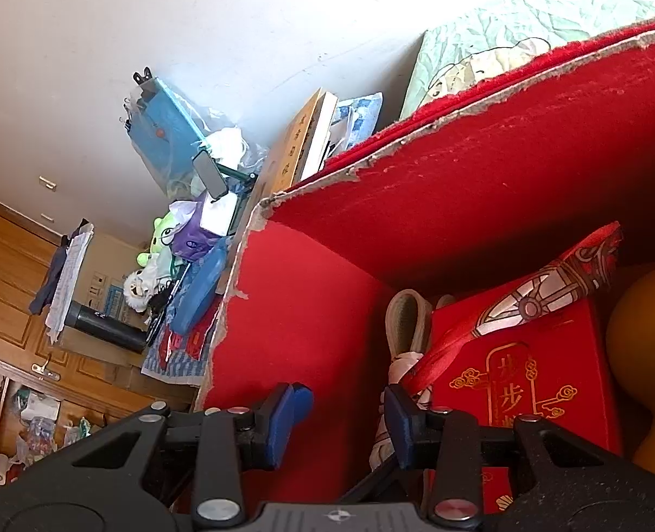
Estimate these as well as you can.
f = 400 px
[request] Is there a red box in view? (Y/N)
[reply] Y
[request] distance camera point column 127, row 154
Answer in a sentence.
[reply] The estimated depth of point column 127, row 154 from the camera is 989 millimetres.
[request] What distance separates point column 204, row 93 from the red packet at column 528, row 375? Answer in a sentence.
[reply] The red packet at column 528, row 375 lies at a distance from point column 204, row 93 of about 739 millimetres.
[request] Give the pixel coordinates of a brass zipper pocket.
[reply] There isn't a brass zipper pocket in this view.
